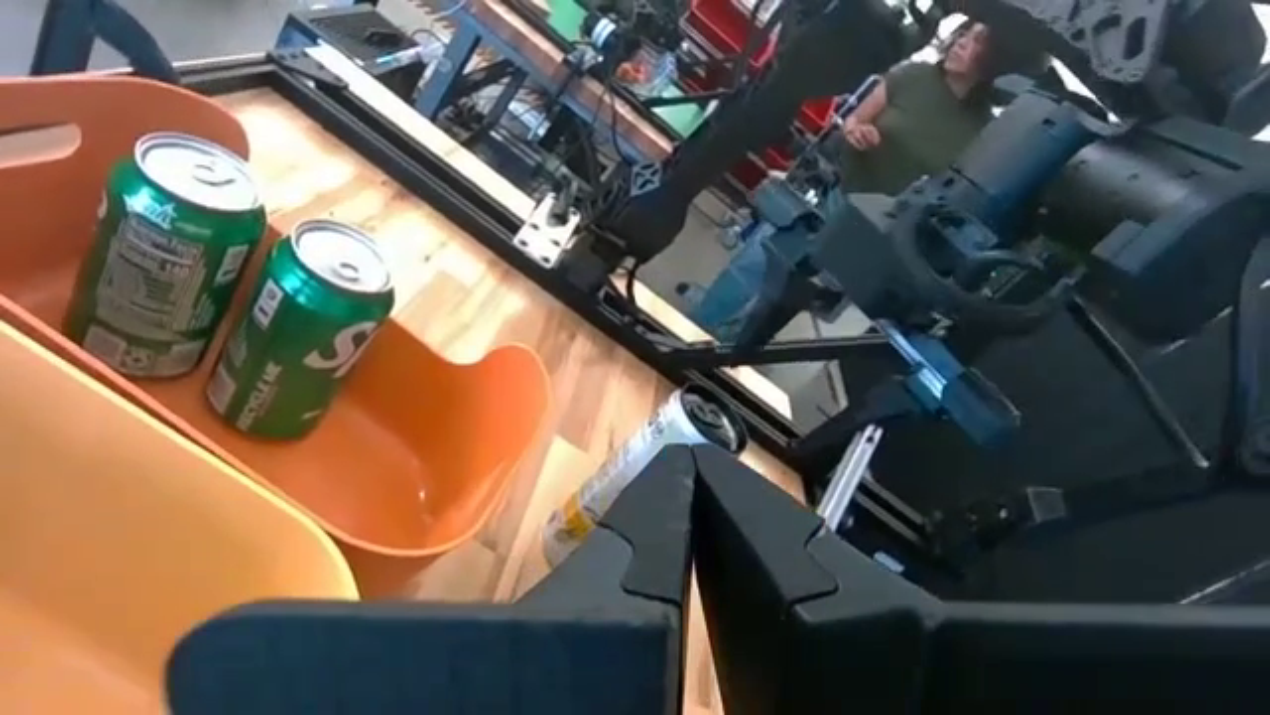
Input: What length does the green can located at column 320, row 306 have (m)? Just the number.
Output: 0.125
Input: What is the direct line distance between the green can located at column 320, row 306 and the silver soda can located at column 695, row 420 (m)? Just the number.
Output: 0.212
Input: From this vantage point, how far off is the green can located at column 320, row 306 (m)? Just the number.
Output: 0.312
